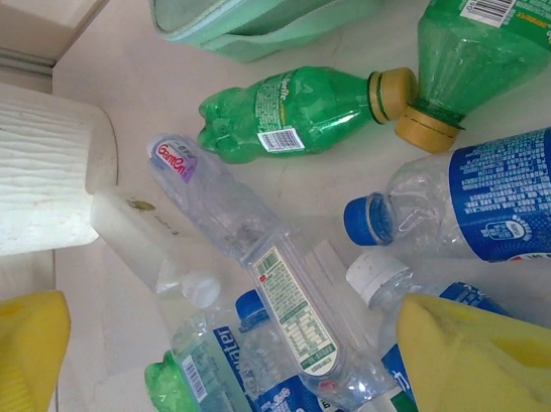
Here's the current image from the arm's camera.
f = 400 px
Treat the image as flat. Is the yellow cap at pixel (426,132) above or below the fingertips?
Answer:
above
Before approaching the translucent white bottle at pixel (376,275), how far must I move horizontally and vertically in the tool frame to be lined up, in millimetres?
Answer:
79 mm right; 76 mm down
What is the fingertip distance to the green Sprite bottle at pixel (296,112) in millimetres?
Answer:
about 176 mm
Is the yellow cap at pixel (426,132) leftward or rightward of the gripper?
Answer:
right
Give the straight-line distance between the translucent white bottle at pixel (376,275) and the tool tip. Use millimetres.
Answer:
about 147 mm
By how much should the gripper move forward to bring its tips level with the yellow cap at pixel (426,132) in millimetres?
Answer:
about 122 mm
